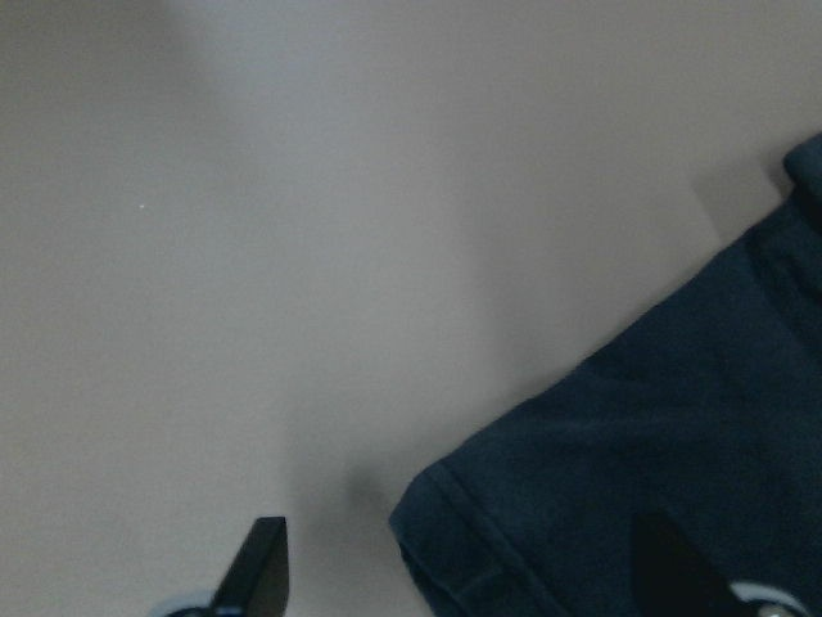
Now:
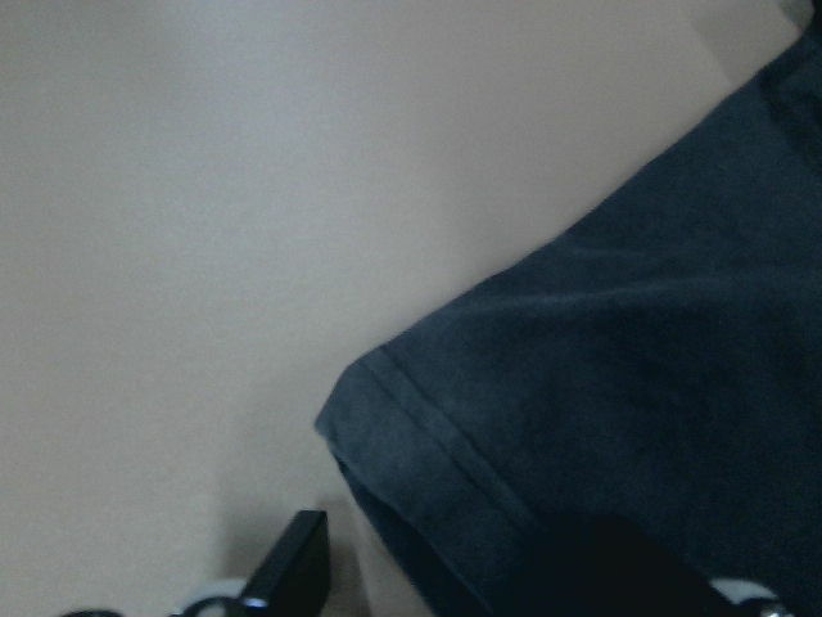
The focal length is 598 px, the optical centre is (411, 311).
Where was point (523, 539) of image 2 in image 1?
out of view
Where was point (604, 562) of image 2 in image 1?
out of view
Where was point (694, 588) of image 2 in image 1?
on the gripper
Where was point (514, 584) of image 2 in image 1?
out of view
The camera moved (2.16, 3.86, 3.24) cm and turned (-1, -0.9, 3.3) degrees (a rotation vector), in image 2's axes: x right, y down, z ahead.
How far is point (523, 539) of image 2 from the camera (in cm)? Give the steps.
Same point in image 1: out of view, so can't triangulate
Depth by eye ≈ 14.3 cm
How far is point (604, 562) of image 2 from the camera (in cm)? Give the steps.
Same point in image 1: out of view, so can't triangulate
Depth by eye ≈ 13.3 cm
